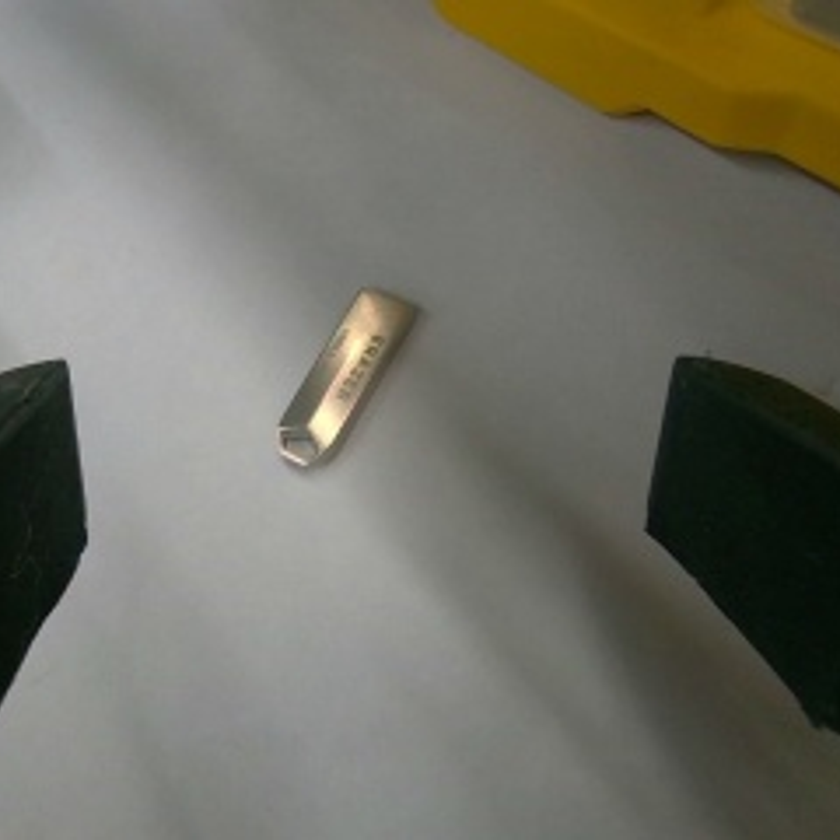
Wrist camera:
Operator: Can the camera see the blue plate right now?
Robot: No.
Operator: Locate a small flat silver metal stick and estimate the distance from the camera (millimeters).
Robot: <351, 376>, 151 mm
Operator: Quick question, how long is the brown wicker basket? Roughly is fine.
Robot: No brown wicker basket in this image.
